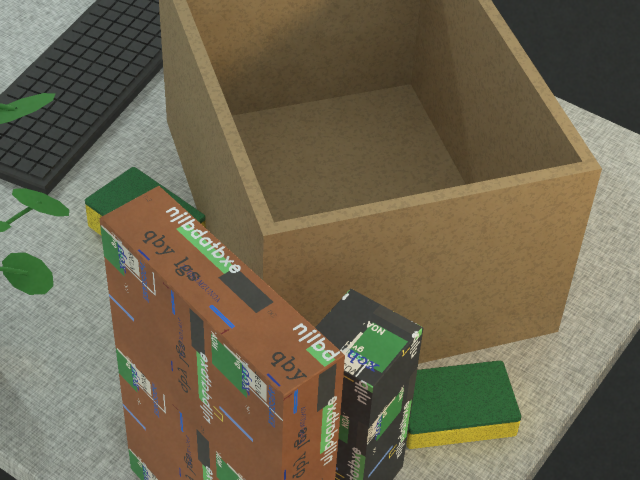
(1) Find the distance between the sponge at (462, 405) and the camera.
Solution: 116 centimetres
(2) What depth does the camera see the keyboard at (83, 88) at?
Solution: 146 centimetres
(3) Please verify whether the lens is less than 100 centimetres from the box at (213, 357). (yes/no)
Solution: yes
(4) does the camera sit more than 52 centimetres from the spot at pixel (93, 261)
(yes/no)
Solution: yes
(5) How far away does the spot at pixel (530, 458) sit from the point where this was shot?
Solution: 116 centimetres
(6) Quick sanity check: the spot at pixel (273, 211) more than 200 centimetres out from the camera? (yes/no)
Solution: no
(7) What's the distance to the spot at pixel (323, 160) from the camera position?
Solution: 141 centimetres
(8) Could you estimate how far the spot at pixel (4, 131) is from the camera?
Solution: 141 centimetres
